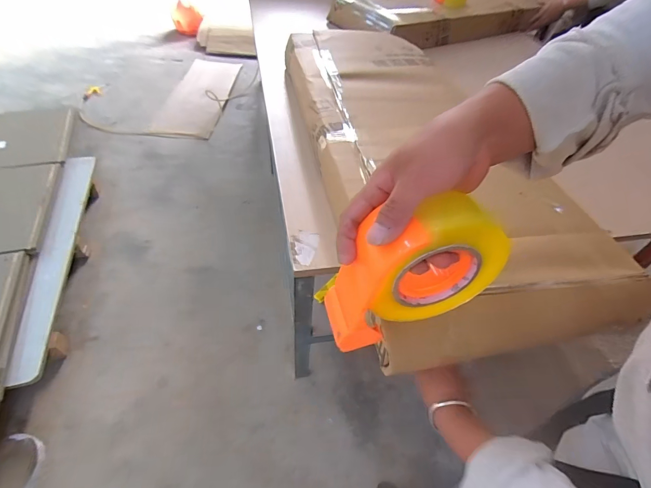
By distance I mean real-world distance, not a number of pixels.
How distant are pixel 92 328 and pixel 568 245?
1.42m

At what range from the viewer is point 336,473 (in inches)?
39.96

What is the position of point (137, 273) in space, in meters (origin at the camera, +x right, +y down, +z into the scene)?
(-0.788, 0.125, 1.459)

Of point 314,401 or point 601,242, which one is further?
point 314,401

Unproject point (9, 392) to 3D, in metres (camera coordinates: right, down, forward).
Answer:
(-0.936, 0.439, 1.029)

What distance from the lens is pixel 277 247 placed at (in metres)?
1.57

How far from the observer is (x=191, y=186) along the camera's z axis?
5.822 ft

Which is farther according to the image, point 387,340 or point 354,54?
point 354,54

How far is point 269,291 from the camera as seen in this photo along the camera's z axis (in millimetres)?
1352

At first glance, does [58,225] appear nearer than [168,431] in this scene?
No

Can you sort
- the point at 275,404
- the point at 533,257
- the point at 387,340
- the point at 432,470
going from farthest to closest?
the point at 275,404 → the point at 432,470 → the point at 533,257 → the point at 387,340

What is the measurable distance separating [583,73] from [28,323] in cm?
150.2

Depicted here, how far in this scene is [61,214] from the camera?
1.42 m

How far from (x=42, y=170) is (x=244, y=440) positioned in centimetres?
145.8

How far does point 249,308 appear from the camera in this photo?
132.2 centimetres

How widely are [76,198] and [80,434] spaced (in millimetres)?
1007

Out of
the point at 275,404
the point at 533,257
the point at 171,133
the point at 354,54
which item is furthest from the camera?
the point at 171,133

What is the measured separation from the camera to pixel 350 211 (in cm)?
30.8

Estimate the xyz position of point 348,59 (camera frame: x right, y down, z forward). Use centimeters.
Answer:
(5.9, -47.7, 89.8)

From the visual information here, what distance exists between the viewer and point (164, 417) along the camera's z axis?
107.5 centimetres

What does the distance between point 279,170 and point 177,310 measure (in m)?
0.77

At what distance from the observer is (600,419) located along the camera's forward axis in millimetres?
457

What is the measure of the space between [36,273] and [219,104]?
1.36 metres
